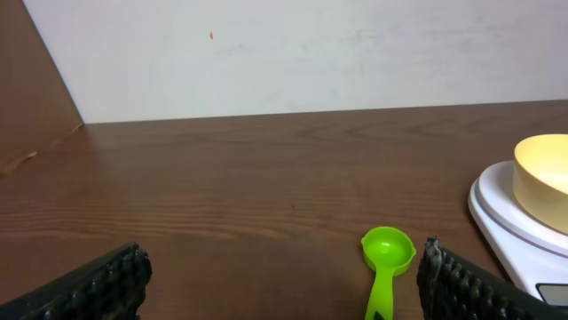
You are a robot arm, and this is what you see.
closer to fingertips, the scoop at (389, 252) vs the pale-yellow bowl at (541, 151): the scoop
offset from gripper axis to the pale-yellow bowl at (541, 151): right: 26.5 cm; down: 4.9 cm
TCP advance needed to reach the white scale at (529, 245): 12.6 cm
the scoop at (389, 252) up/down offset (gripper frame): down: 13.0 cm
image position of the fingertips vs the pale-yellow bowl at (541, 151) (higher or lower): lower
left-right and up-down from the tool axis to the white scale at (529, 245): right: 21.9 cm; down: 10.9 cm
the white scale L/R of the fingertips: right
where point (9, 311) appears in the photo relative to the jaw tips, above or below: below
